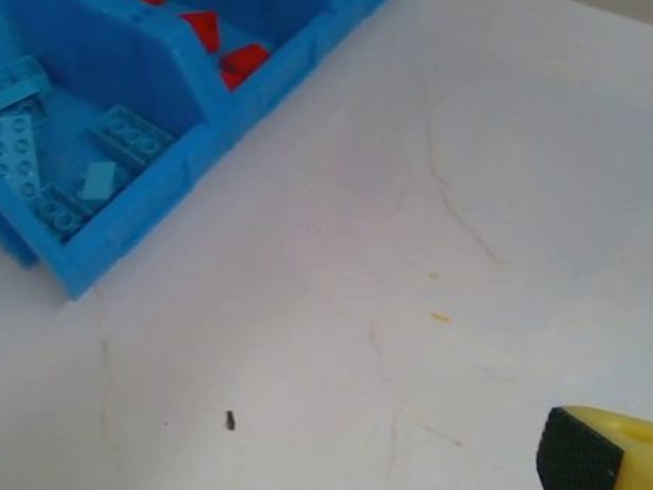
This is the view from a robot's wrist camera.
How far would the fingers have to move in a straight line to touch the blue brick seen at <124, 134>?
0.359 m
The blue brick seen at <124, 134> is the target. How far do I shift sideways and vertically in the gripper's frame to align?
left: 0.093 m; down: 0.052 m
